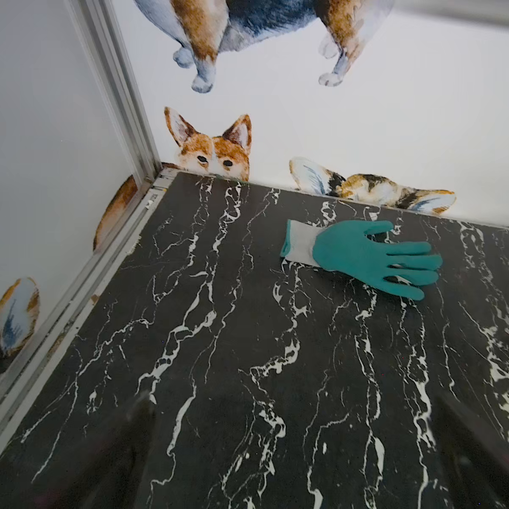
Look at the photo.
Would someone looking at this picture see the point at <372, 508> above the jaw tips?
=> no
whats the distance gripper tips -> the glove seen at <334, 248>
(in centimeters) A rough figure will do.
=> 31 cm
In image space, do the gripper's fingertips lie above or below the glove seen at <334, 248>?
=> below
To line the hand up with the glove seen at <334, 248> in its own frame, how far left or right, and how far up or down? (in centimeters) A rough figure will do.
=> right: 5 cm and down: 9 cm
